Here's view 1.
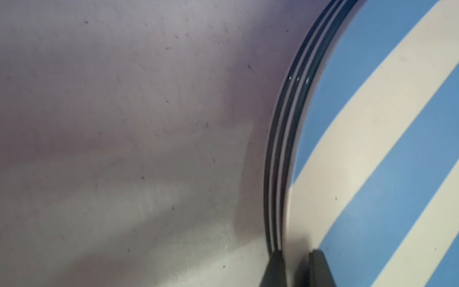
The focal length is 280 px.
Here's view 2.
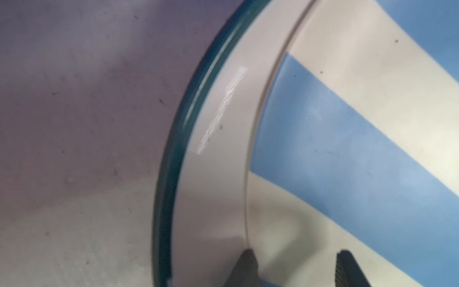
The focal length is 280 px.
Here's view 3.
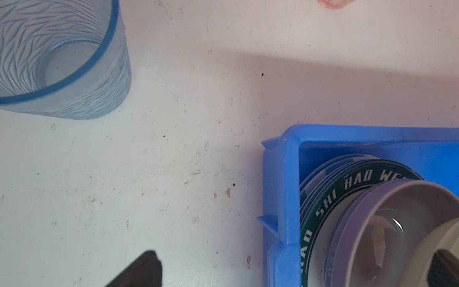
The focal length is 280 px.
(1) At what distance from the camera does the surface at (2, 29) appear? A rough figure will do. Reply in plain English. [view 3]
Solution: The camera is separated from the surface at (2, 29) by 208 millimeters.
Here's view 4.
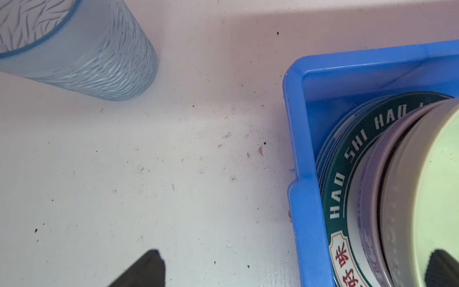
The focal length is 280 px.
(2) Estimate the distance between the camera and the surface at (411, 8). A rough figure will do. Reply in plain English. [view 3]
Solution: Seen from the camera, the surface at (411, 8) lies at a depth of 338 millimeters.
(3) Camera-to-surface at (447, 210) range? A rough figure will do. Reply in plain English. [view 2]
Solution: The depth of the surface at (447, 210) is 93 millimeters.
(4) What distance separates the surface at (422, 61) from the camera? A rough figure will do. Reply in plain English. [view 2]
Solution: Looking through the camera, the surface at (422, 61) is about 77 millimeters away.
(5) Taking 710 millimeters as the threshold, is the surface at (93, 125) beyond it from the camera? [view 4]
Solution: no
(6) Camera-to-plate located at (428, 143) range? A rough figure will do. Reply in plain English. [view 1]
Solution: The estimated depth of the plate located at (428, 143) from the camera is 108 millimeters.
